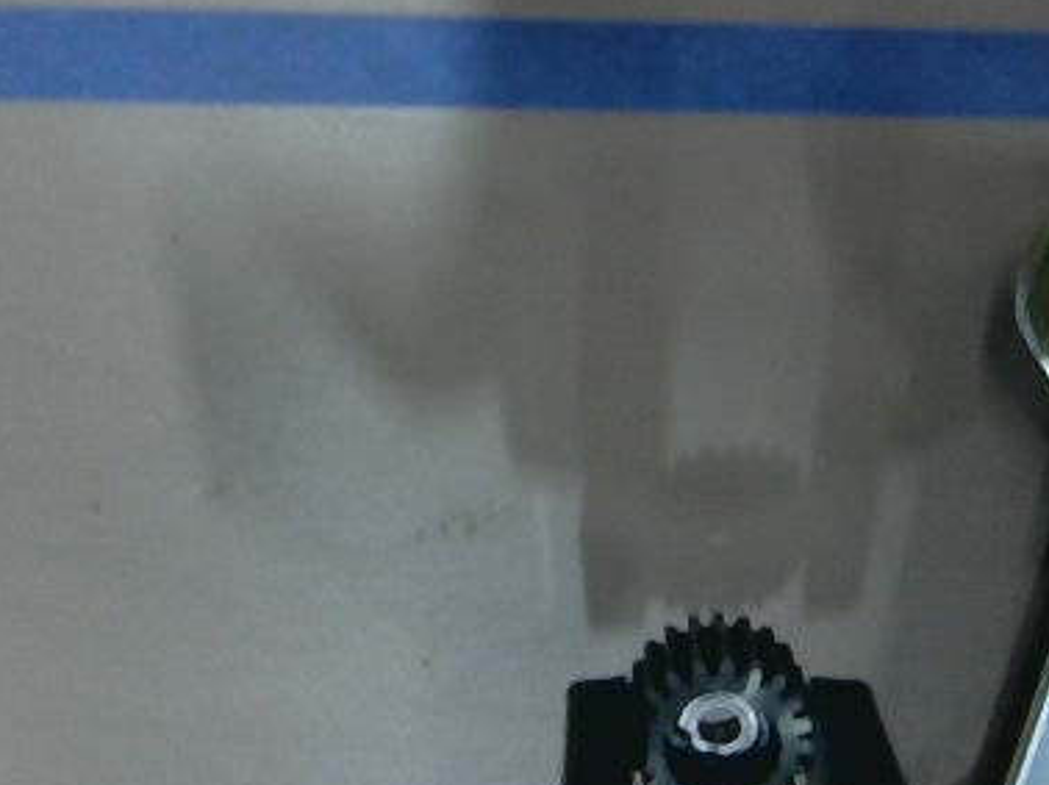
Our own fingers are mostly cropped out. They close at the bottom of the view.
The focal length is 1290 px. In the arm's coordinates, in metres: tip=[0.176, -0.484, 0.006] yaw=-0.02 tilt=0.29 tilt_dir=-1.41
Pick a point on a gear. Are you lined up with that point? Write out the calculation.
Gear: pixel (731, 730)
Spot straight below the gripper: (717, 760)
Error right in the image ≈ 0.001 m
Error up in the image ≈ 0.009 m
Image right, in the arm's axes = (cos(yaw), sin(yaw)) = (cos(-0.02), sin(-0.02)) = (1.000, -0.020)
Image up, in the arm's axes = (-sin(yaw), cos(yaw)) = (0.020, 1.000)
Move = error right × image right + error up × image up = 0.001 × (1.000, -0.020) + 0.009 × (0.020, 1.000) = (0.001, 0.009) m
Goal = tip + move = (0.176, -0.484) + (0.001, 0.009) = (0.177, -0.475) m
Length of the move = √(0.001² + 0.009²) = 0.009 m
Lined up (within 0.02 m)? 0.009 < 0.02, so yes
